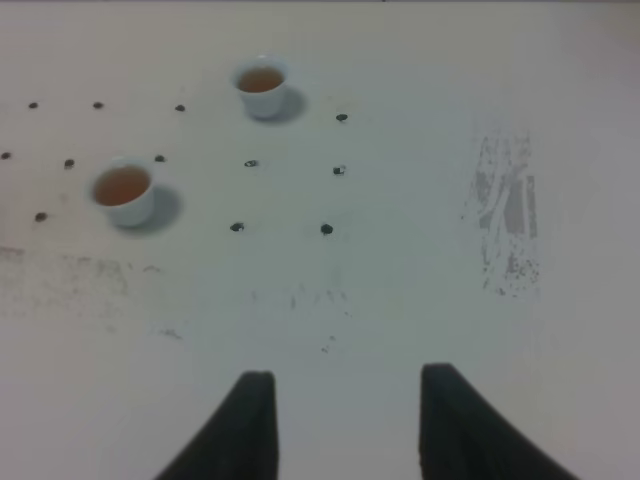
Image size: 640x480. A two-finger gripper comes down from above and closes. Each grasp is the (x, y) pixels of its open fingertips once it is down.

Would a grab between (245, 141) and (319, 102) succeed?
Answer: No

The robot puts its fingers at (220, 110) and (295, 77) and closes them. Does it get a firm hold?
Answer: Yes

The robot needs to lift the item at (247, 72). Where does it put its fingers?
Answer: [[223, 105], [303, 90]]

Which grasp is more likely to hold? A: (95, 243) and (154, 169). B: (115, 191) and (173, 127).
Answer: A

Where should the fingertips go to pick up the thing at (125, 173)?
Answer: [[84, 225], [173, 187]]

